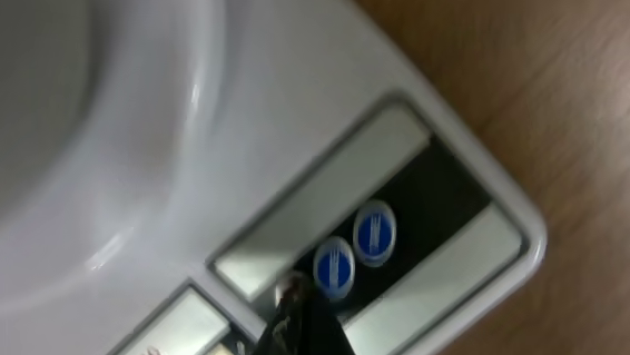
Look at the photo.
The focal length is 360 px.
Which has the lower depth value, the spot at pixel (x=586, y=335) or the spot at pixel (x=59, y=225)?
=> spot at pixel (x=59, y=225)
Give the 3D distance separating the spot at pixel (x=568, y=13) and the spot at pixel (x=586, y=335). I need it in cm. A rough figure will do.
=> 10
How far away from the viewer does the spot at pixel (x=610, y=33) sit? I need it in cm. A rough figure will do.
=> 10
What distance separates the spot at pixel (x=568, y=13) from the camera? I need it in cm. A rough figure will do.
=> 10
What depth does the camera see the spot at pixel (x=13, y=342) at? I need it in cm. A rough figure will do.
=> 10
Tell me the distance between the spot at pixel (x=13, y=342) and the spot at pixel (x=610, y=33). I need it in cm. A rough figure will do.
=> 19
